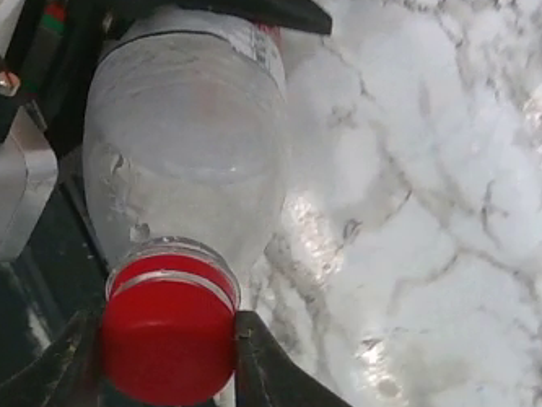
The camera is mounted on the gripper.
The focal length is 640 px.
What should the robot do to move the bottle located at column 184, row 150 to where the red cap located at column 166, row 332 is? Give the distances along the camera's left/right, up/down and forward/back. I need it in centimetres. Count right and up and forward as positive.
(-0.3, -4.6, -5.1)
is the bottle more than 4 centimetres across
Answer yes or no.
yes
